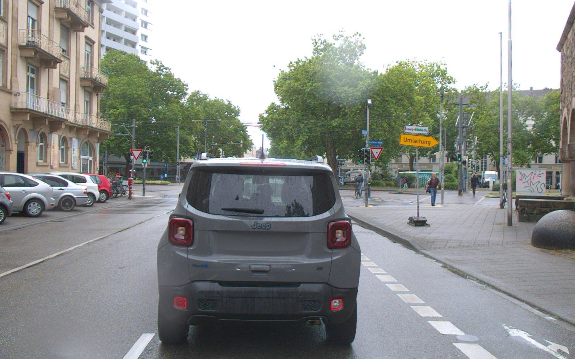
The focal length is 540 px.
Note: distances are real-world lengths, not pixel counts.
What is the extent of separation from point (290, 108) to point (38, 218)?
194ft

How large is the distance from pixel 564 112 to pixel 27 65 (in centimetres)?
2869

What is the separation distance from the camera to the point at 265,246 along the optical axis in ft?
14.2

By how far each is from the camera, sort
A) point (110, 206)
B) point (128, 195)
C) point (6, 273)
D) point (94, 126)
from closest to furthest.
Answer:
1. point (6, 273)
2. point (110, 206)
3. point (128, 195)
4. point (94, 126)

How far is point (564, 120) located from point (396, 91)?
169ft

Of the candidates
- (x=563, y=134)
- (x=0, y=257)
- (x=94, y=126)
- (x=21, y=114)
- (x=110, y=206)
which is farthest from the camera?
(x=94, y=126)

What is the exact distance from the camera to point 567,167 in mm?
21847

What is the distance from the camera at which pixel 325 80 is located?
2835 inches

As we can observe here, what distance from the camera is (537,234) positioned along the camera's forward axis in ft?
37.6

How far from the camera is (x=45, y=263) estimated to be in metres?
9.44

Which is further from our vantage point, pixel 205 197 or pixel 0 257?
pixel 0 257

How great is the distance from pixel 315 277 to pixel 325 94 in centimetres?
6843

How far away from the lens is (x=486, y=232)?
13.8 metres

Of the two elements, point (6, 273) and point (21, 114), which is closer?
point (6, 273)

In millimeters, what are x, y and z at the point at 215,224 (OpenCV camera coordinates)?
(-573, 340, 4292)

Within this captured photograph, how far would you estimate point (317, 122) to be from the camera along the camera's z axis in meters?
72.8

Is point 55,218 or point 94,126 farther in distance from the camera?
point 94,126

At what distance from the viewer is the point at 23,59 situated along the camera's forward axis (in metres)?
31.3

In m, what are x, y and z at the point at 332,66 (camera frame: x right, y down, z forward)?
(6.16, -14.66, 72.77)

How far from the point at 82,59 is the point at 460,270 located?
38.4 metres

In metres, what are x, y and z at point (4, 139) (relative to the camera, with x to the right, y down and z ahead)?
(-15.62, -2.12, 29.71)

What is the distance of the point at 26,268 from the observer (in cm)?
916

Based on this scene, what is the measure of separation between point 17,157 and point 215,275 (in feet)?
99.4
